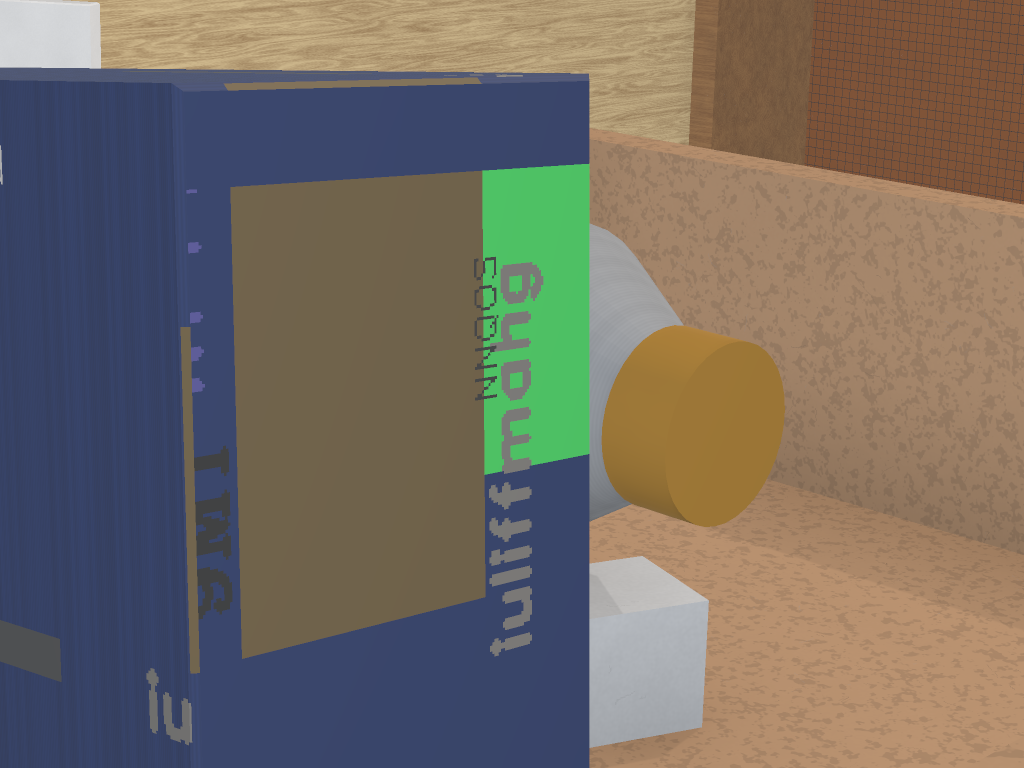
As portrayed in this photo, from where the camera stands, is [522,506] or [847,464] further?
[847,464]

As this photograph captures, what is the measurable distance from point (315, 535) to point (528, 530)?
0.102 ft

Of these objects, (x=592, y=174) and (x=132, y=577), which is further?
(x=592, y=174)

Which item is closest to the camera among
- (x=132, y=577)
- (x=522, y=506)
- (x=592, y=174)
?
(x=132, y=577)

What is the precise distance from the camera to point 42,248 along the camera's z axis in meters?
0.23

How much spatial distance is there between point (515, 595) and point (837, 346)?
267mm

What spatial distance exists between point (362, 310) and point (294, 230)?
0.040 feet

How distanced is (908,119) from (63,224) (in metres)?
3.83

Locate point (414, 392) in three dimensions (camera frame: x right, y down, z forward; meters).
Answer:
(-0.010, 0.001, 0.234)

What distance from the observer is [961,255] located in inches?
18.72

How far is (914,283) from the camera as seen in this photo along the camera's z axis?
485 millimetres

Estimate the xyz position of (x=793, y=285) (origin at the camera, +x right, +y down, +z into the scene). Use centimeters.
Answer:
(6.4, -2.2, 50.8)

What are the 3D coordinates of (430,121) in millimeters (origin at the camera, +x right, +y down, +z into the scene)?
(-8, -27, 231)

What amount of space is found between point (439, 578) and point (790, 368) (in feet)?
0.93

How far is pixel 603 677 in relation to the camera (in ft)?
1.24

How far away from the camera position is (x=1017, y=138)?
12.525ft

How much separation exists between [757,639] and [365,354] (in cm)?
21.6

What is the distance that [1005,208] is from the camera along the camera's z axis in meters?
0.47

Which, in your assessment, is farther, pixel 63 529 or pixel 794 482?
pixel 794 482

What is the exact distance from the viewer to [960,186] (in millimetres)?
3910

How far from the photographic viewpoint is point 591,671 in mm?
376

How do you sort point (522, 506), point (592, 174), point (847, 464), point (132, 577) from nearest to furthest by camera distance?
point (132, 577) → point (522, 506) → point (847, 464) → point (592, 174)

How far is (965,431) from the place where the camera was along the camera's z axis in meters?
0.48
